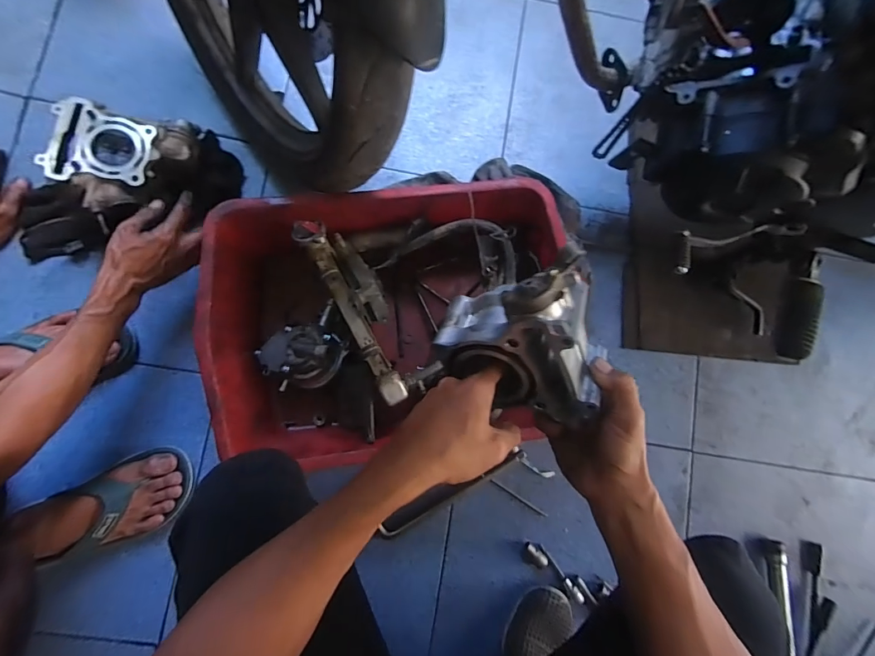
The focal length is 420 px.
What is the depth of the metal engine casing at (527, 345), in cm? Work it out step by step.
Edge pixels: (569, 241), (569, 426)
True size ≈ 15.5 cm
Size in the image = 426 - 241 = 185 px
Distance = focal length · true size / size in the image = 420 · 15.5 / 185 = 35.2 cm
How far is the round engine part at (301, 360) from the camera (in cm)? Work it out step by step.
Edge pixels: (255, 352), (348, 352)
True size ≈ 14.0 cm
Size in the image = 348 - 255 = 93 px
Distance = focal length · true size / size in the image = 420 · 14.0 / 93 = 63.2 cm
